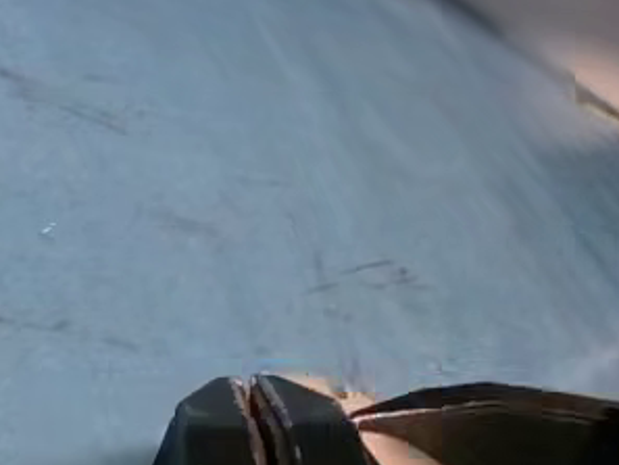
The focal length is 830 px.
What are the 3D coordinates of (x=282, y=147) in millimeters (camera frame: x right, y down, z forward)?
(-12, -34, 337)

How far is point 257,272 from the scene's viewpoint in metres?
0.266

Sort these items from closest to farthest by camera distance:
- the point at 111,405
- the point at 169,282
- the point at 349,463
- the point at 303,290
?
the point at 349,463, the point at 111,405, the point at 169,282, the point at 303,290

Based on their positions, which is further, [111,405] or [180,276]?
[180,276]

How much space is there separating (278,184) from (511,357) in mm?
129

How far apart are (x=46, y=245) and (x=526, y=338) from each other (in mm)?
250

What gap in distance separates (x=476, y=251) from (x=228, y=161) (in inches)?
6.32

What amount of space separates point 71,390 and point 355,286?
0.147 meters

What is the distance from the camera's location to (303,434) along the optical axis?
0.079 meters

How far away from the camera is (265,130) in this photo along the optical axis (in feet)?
1.103

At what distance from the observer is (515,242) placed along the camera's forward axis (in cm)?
46.3

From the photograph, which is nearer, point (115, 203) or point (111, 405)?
point (111, 405)

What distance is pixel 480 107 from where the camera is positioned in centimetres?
60.2

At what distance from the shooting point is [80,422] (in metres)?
0.172

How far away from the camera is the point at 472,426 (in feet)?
0.570

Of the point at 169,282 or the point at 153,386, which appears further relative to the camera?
the point at 169,282

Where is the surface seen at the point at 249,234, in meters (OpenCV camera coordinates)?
(-0.021, 0.001, 0.277)

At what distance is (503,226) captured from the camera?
1.523 feet

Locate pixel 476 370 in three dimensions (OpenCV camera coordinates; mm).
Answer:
(64, 54, 330)

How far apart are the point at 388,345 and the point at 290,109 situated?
0.123m

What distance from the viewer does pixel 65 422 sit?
0.169 meters

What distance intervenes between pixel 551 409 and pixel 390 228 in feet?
0.606

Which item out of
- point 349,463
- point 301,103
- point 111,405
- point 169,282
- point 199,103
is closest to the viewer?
point 349,463
